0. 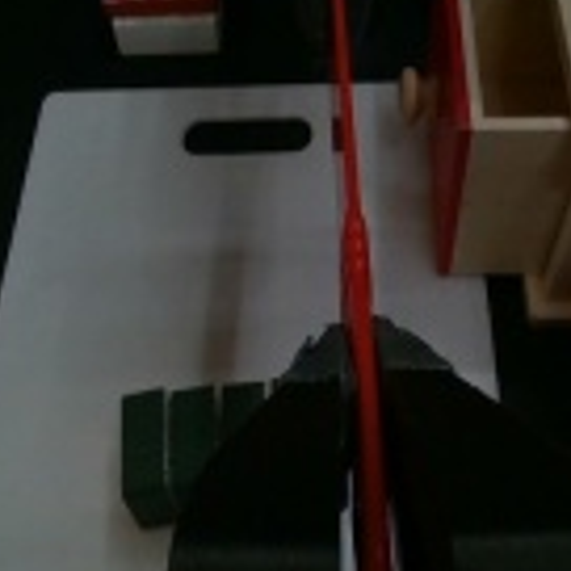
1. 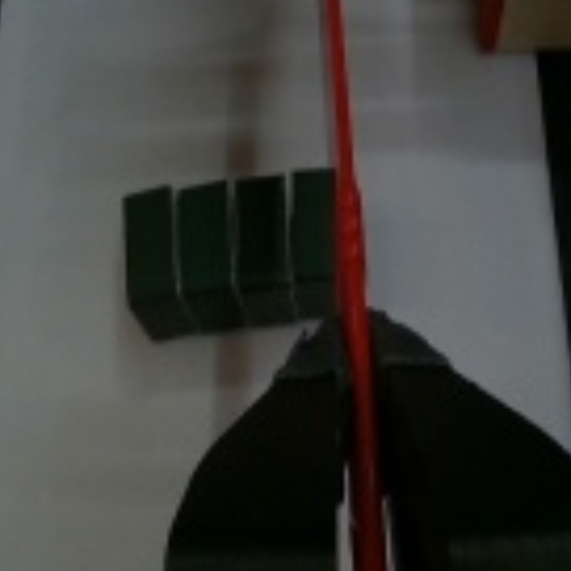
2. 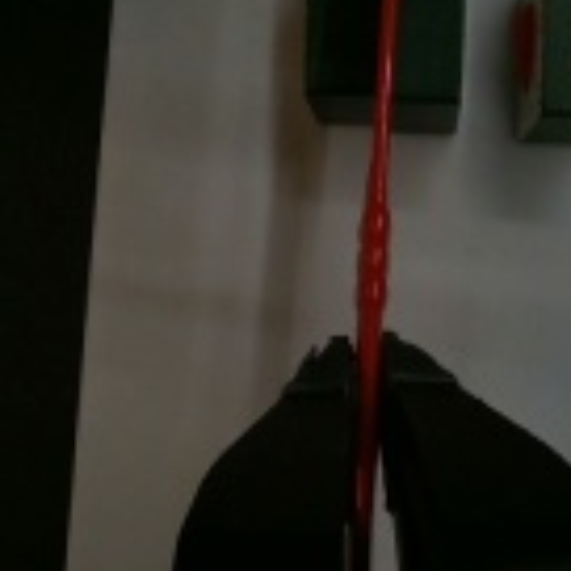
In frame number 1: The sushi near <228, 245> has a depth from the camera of 258 mm.
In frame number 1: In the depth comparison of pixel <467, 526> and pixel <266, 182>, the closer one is pixel <467, 526>.
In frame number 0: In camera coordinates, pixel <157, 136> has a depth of 421 mm.
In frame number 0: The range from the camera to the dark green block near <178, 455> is 297 mm.
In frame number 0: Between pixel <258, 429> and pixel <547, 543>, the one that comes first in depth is pixel <547, 543>.
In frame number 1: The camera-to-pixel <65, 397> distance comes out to 288 mm.
